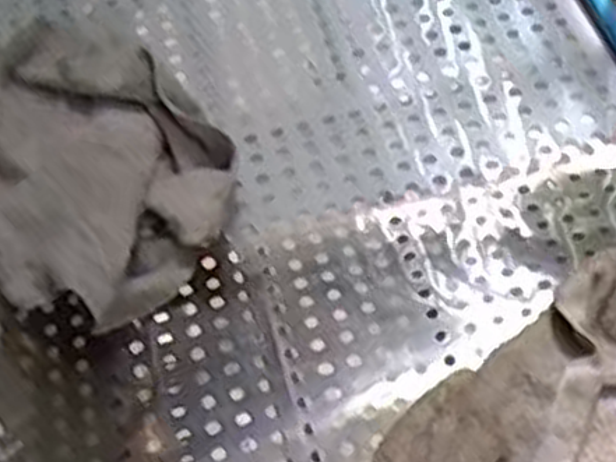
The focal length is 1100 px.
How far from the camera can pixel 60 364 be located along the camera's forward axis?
68.8cm

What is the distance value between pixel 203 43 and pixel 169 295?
25.1 centimetres

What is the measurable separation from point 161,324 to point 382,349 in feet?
0.462

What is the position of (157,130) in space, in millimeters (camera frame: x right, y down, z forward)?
(-102, -68, 768)

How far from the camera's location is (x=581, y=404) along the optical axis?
0.598 metres

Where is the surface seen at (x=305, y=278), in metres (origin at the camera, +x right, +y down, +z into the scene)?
(-0.002, 0.031, 0.716)

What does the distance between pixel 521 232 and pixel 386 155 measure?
4.38 inches

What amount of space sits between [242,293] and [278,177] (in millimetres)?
97

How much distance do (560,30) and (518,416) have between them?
347mm

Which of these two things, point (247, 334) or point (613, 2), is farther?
point (613, 2)

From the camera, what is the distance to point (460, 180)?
2.475ft

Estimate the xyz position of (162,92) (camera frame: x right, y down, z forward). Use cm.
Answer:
(-9.9, -9.4, 77.1)

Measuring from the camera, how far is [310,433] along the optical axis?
2.083ft

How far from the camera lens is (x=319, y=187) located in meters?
0.759

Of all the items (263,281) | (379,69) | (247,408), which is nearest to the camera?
(247,408)

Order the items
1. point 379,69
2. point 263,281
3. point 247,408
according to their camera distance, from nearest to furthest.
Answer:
point 247,408 < point 263,281 < point 379,69

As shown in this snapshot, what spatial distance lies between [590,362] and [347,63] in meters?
0.324

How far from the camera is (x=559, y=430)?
59.4 centimetres

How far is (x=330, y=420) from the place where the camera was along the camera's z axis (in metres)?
0.639

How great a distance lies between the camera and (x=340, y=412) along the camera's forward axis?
2.104 ft

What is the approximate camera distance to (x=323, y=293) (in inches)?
27.39

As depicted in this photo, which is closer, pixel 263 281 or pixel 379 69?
pixel 263 281
